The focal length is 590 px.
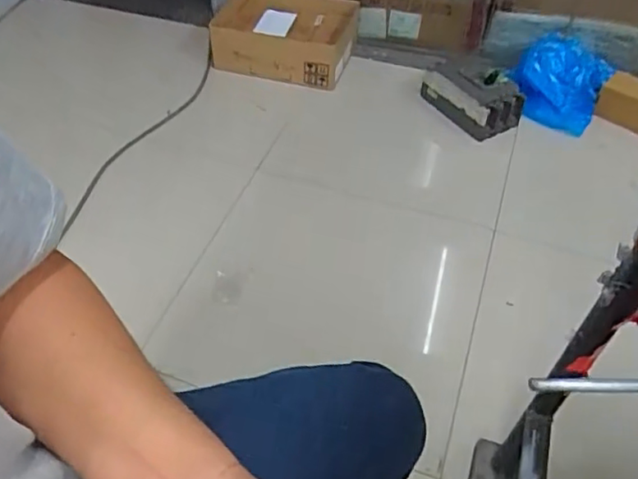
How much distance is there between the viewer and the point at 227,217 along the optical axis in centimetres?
164.3

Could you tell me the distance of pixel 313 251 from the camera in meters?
1.524

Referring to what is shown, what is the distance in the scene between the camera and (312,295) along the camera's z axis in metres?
1.553

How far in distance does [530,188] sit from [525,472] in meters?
0.832

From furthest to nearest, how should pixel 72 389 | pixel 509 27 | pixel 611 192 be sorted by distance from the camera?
pixel 509 27
pixel 611 192
pixel 72 389

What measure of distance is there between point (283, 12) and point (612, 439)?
4.314 ft

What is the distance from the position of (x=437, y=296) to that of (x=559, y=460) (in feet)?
1.788

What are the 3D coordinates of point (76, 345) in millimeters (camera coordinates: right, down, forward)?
(-144, 63, 343)

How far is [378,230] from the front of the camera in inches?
57.46

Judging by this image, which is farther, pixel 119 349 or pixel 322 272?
pixel 322 272

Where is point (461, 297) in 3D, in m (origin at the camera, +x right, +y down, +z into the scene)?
(0.332, 0.136, 1.414)

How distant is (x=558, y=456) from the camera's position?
94.6 cm

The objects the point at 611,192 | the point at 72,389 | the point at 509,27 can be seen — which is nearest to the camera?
the point at 72,389

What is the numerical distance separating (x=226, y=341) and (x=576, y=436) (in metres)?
0.959

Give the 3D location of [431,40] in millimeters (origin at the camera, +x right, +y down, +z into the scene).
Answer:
(323, -576, 1710)

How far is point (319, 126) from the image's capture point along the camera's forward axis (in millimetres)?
1644

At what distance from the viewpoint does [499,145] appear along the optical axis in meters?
1.519

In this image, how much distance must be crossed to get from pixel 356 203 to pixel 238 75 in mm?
573

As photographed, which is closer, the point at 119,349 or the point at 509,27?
the point at 119,349

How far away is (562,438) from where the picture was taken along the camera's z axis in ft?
3.083

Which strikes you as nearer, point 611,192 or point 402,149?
point 611,192

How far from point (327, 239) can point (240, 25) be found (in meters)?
0.712

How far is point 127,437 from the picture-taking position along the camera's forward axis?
31.5 cm
